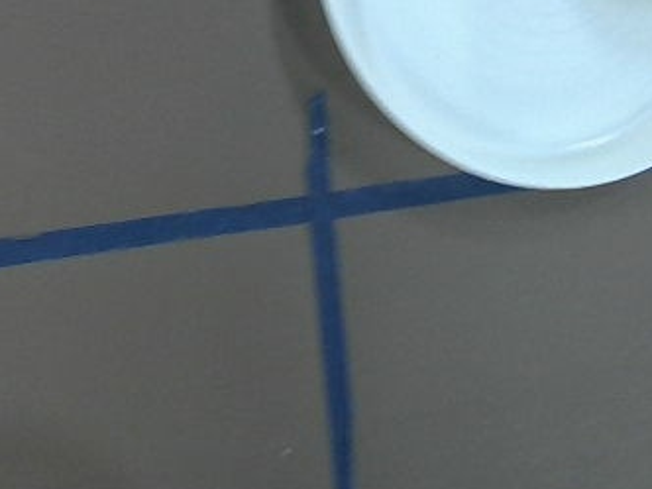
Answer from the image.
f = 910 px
If I'm looking through this camera, how far away is point (348, 191), in centimeters? Reply in plain English.
It's about 33.6 cm away.
What's the distance from my viewpoint to point (163, 175), in centimeters? Reply in plain English.
Roughly 32.0 cm from the viewpoint.
In this image, is point (65, 325) over 70 cm away from the camera?
Nope
Depth to point (232, 65), please. Report lengths in centimeters. Reply in plain English.
About 32.3 cm.
How far from the camera would you say point (570, 220) is, in centimeters? Reply in plain English.
It's 35.7 cm away.
Under 15 cm from the camera, point (423, 126)?
Nope
Judging from the image, how far is point (65, 325) from point (232, 65), in centimeters? Reply in plain English.
I get 10.8 cm.
How far apart are point (348, 191) and point (423, 126) in real space, point to point, in centimeters? Reply in plain English.
Close to 3.6 cm.
